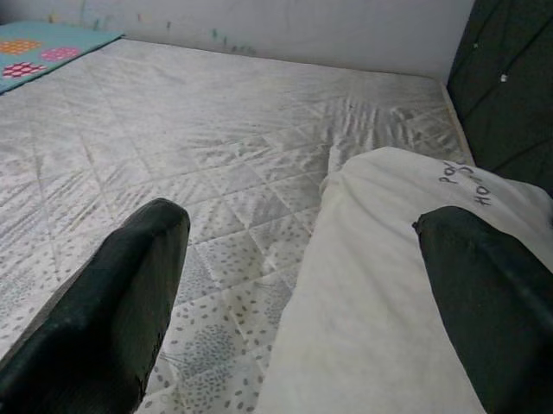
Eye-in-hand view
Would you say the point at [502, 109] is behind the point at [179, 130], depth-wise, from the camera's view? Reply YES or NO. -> NO.
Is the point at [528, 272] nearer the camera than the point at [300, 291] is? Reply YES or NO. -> YES.
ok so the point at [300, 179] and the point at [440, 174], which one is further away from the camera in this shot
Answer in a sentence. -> That would be the point at [300, 179].
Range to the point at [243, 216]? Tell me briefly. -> Depth: 640 millimetres.
